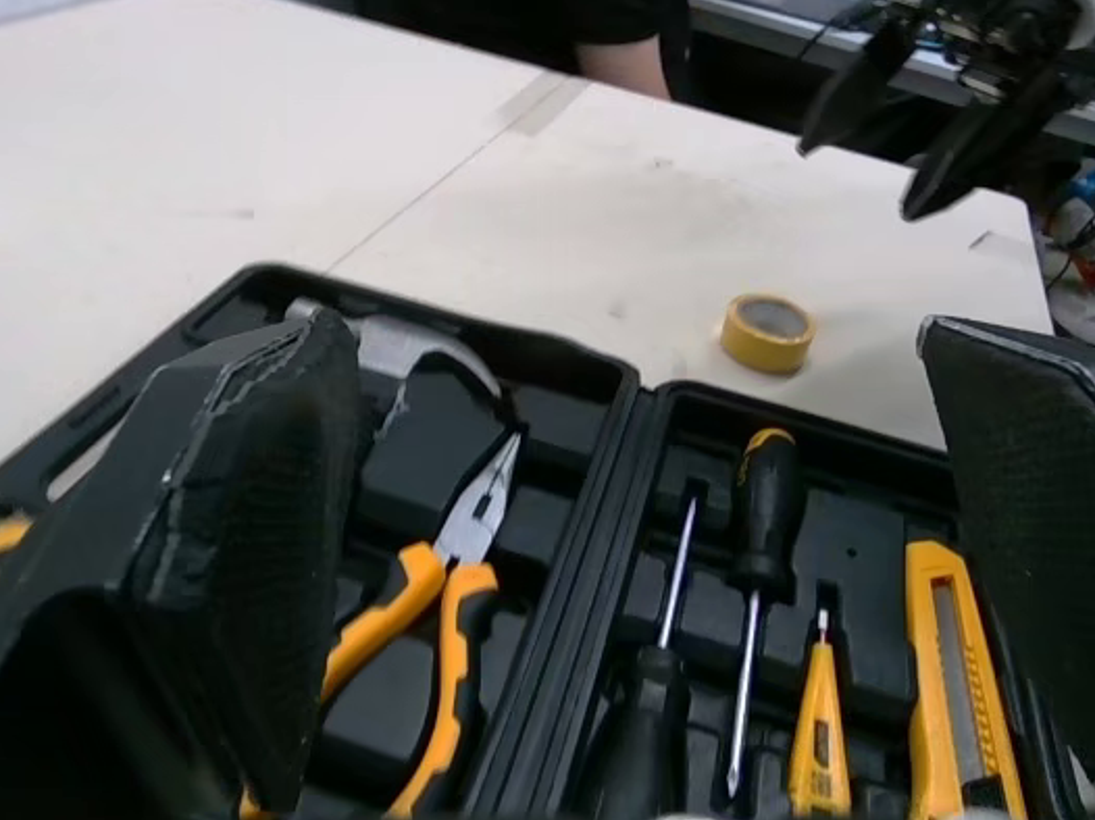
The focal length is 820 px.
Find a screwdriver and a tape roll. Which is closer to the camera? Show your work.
Screwdriver: at (769, 494), depth ≈ 30.0 cm
Tape roll: at (769, 329), depth ≈ 42.9 cm
Compare the depths: 30.0 < 42.9
Answer: screwdriver
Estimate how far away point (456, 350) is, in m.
0.338
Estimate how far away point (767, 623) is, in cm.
26.5
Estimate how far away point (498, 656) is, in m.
0.245
